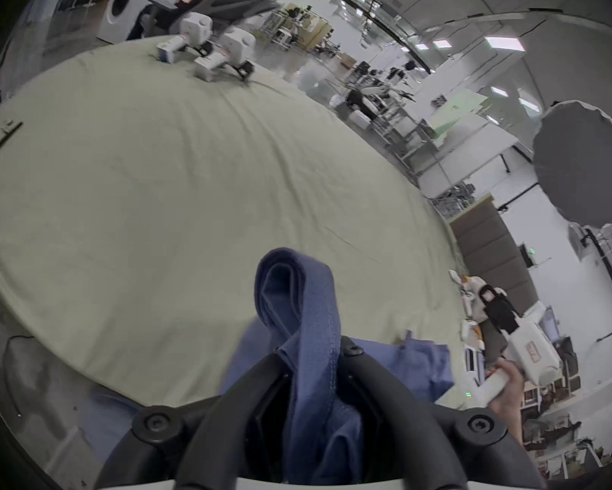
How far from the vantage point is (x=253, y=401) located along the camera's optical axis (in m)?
0.058

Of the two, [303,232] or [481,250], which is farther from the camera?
[481,250]

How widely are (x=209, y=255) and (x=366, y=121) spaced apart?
3559 mm

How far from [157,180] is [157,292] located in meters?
0.168

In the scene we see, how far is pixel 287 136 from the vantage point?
536 millimetres

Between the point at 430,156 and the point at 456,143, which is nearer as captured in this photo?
the point at 456,143

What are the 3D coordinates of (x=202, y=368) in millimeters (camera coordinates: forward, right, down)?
(194, -116, 134)

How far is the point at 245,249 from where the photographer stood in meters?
0.302

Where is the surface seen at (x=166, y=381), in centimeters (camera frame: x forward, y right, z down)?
(16.3, -14.8, 14.1)

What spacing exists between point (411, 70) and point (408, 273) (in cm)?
425.9

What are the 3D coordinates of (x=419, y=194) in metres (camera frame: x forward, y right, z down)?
(1.103, 0.653, -0.296)

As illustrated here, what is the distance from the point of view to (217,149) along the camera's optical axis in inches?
14.26

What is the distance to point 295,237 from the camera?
0.369m

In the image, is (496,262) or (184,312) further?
(496,262)

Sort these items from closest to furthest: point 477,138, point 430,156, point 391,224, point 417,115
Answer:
1. point 391,224
2. point 477,138
3. point 430,156
4. point 417,115

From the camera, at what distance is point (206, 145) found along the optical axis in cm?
35.0

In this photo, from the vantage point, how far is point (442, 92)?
3842mm

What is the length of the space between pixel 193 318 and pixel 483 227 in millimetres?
1471

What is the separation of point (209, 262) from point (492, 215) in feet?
4.854

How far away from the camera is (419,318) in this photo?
483 mm

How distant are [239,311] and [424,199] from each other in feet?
4.059

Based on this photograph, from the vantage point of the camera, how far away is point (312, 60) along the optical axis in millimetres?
4396

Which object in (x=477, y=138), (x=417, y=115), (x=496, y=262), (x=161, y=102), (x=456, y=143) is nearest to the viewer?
(x=161, y=102)
